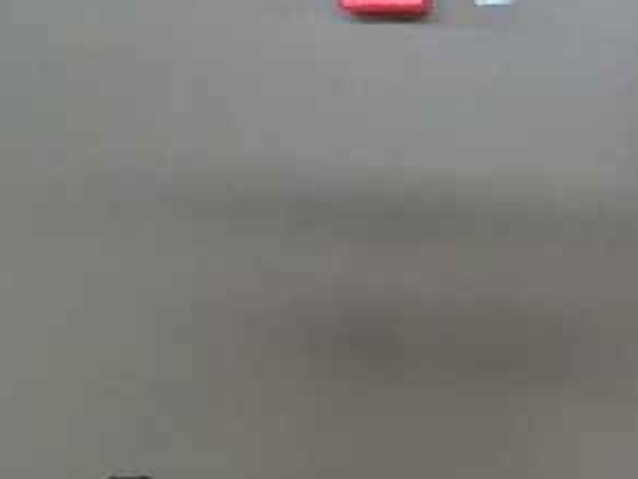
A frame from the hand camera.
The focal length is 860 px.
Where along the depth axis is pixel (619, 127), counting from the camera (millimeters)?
About 511 mm
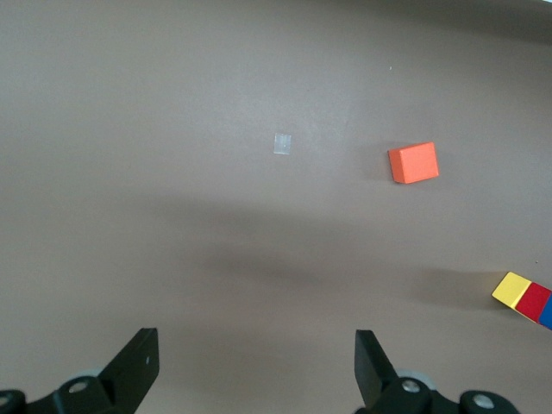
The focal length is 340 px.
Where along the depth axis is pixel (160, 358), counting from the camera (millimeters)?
About 560 mm
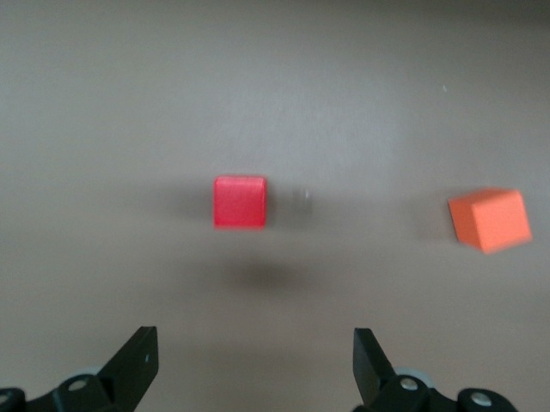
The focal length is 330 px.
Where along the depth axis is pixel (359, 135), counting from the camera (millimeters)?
About 353 mm
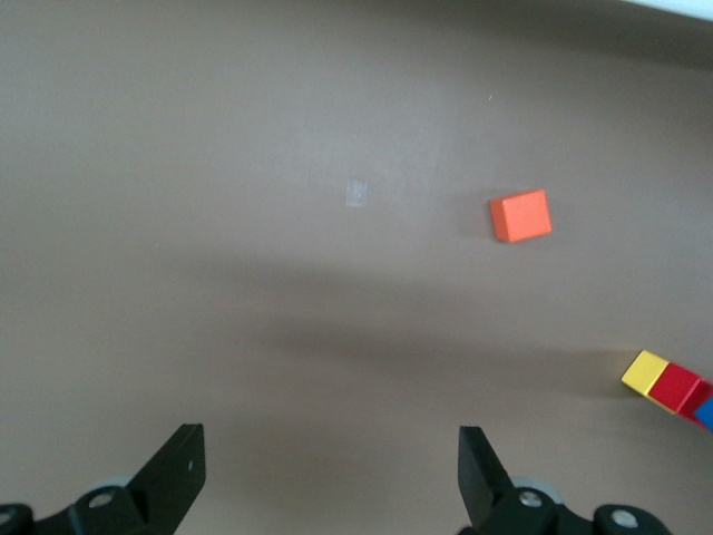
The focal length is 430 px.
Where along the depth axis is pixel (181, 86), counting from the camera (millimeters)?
About 495 mm
